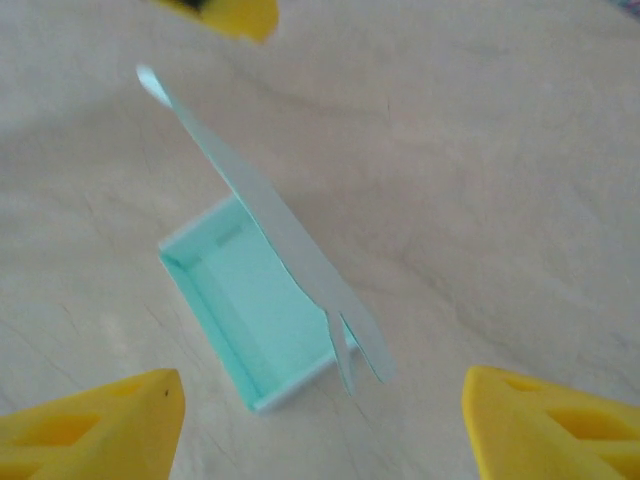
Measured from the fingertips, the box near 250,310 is 24.3 cm away.
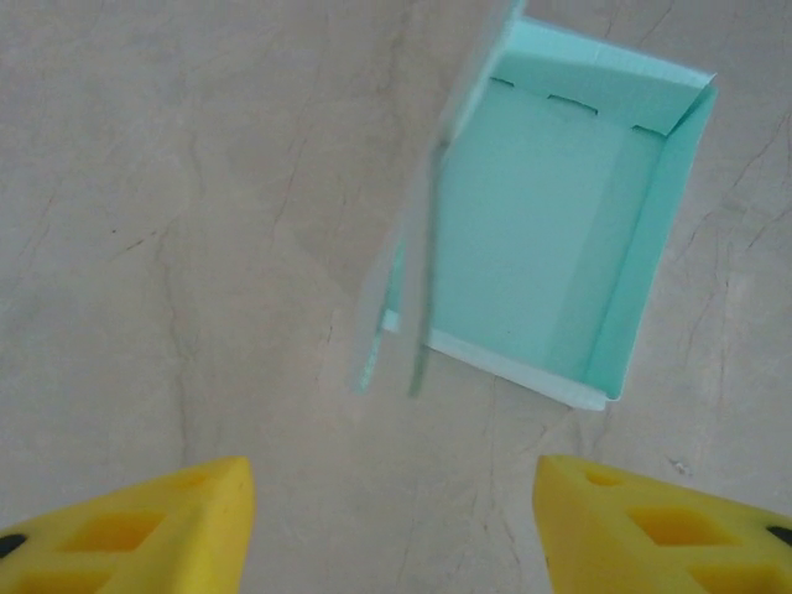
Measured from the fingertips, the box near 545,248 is 17.1 cm away.
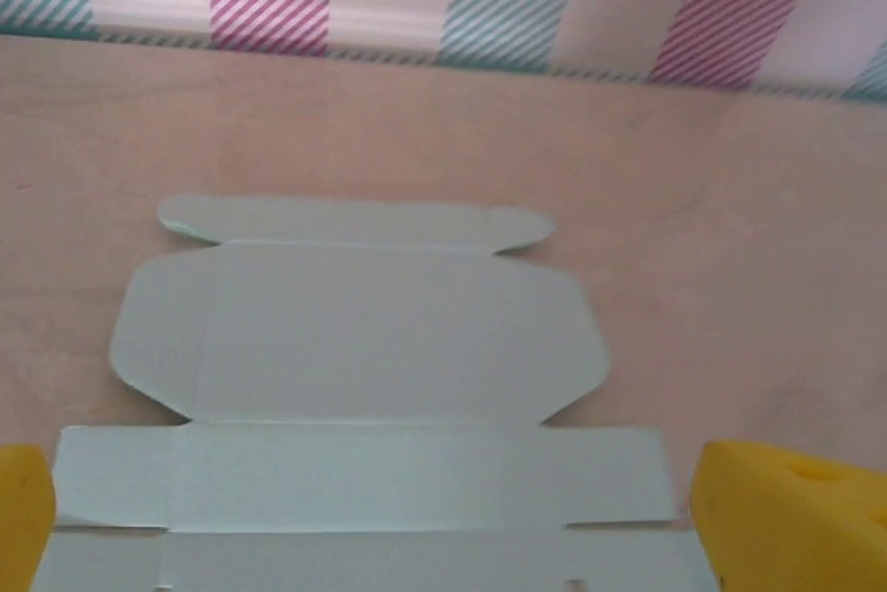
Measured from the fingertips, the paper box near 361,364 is 19.6 cm away.
